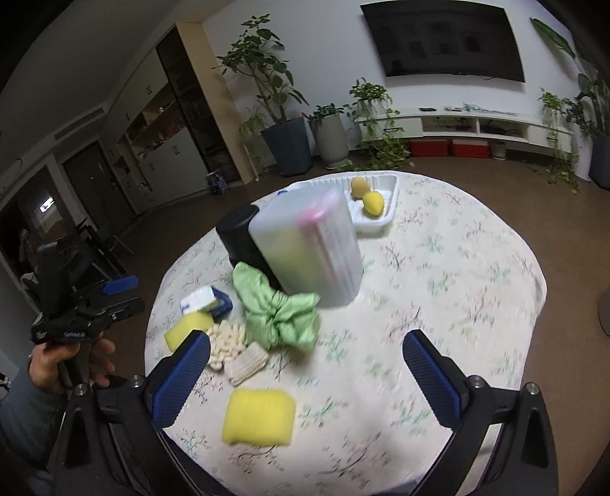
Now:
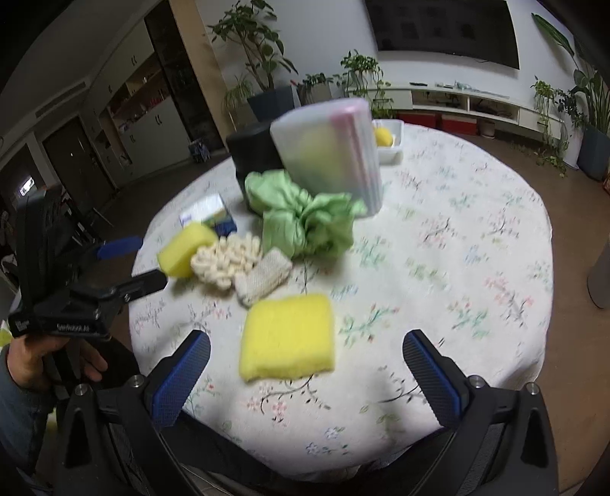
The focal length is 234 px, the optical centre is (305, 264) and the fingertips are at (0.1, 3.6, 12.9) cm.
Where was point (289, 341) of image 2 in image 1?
[256, 422]
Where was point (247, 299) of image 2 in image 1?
[233, 380]
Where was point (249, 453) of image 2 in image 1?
[228, 489]
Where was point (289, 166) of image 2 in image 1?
[269, 262]
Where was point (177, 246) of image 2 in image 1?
[178, 331]
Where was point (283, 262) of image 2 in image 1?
[260, 355]
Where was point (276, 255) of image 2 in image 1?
[255, 349]
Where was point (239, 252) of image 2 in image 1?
[228, 341]
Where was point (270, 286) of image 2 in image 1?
[250, 372]
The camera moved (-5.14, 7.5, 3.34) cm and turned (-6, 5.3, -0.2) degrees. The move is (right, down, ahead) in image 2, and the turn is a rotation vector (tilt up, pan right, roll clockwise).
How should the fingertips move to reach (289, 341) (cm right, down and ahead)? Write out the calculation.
Match in image 1: (256, 422)
Lens distortion: too large to triangulate
Depth by eye ≈ 14.9 cm
Right of the camera ≈ -1.1 cm
Down from the camera ≈ 5.1 cm
From the fingertips = (right, down, depth) - fingertips = (-1.1, 5.1, 14.9) - (0.1, 3.6, 12.9) = (-1.2, 1.5, 2.0) cm
Between the fingers? no
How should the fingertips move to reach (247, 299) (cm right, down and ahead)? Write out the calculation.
Match in image 1: (233, 380)
Lens distortion: too large to triangulate
Depth by eye ≈ 20.1 cm
Right of the camera ≈ -5.1 cm
Down from the camera ≈ 3.1 cm
From the fingertips = (right, down, depth) - fingertips = (-5.1, 3.1, 20.1) - (0.1, 3.6, 12.9) = (-5.2, -0.5, 7.2) cm
Between the fingers? no
